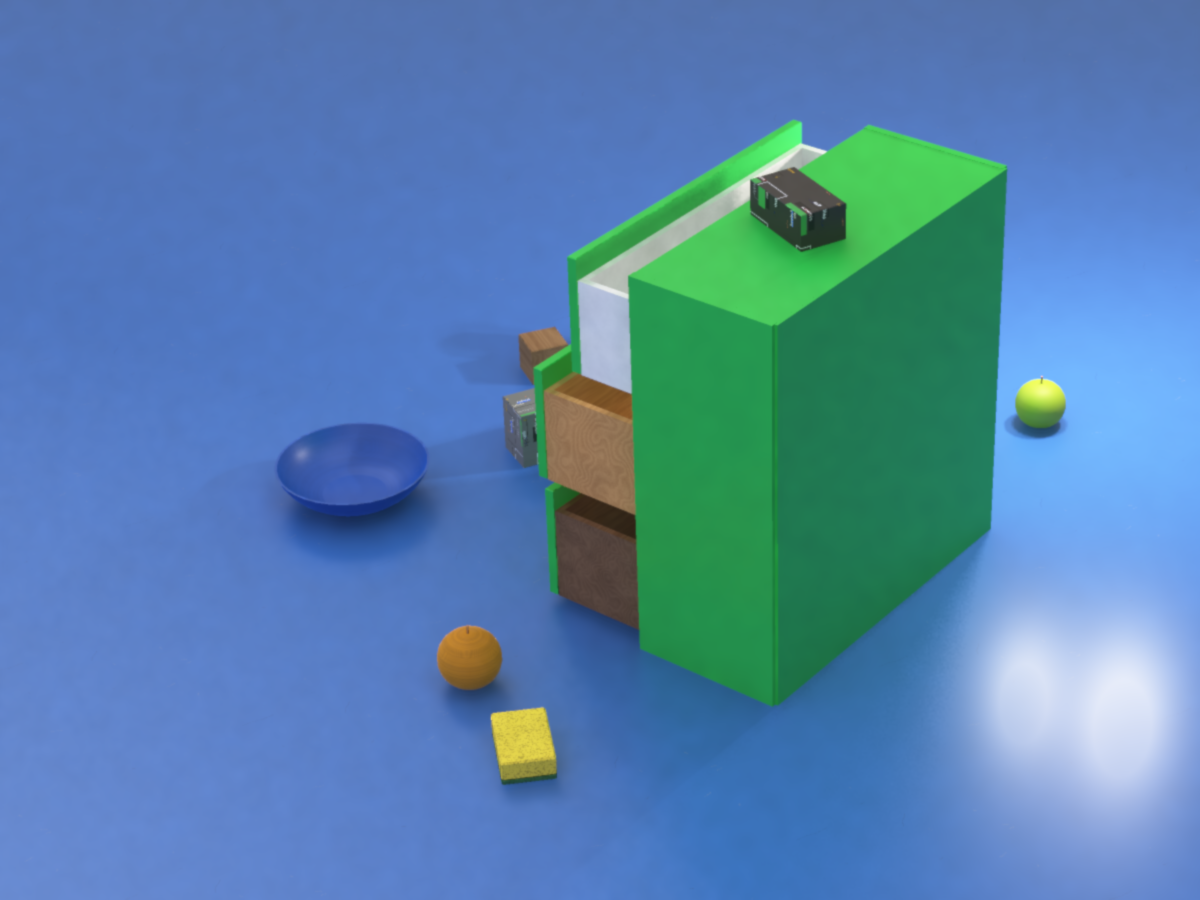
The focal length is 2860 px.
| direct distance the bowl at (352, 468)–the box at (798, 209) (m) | 0.83 |
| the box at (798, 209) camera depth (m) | 3.06 |
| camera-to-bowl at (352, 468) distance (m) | 3.64 |
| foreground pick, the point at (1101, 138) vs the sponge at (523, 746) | sponge at (523, 746) |
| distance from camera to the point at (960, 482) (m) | 3.38 |
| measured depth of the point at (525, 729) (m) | 3.12 |
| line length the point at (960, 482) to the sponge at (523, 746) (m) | 0.65 |
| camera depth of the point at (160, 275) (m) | 4.11 |
